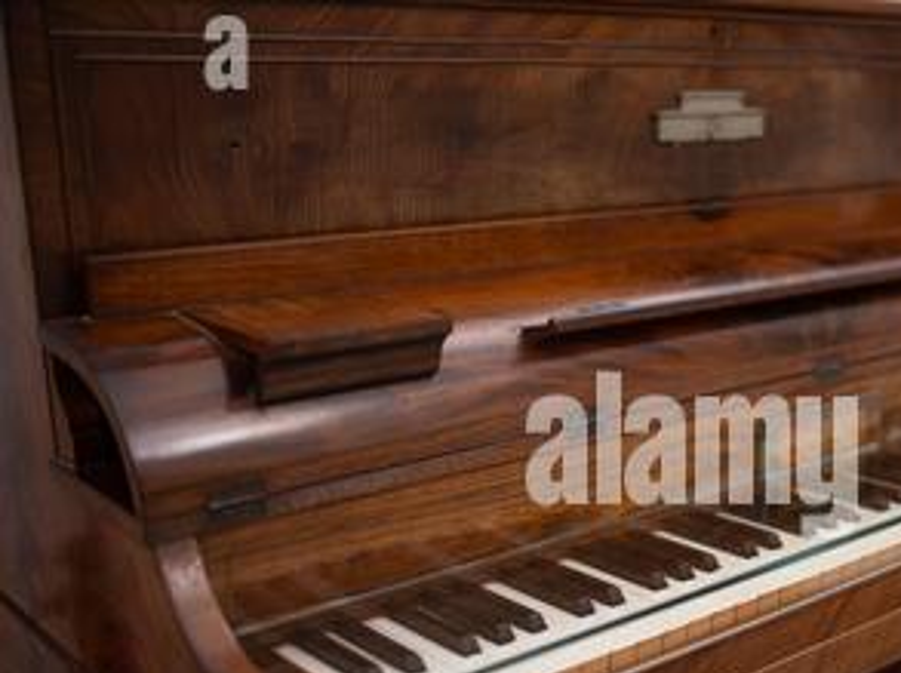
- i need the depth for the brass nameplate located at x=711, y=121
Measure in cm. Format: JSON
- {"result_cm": 200.3}
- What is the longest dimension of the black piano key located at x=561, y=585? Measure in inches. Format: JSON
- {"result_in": 4.0}
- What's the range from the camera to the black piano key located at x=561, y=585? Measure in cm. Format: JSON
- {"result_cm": 169.7}
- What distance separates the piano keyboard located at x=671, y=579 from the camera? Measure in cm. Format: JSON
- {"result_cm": 171.9}
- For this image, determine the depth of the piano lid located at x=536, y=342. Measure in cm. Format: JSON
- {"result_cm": 175.4}
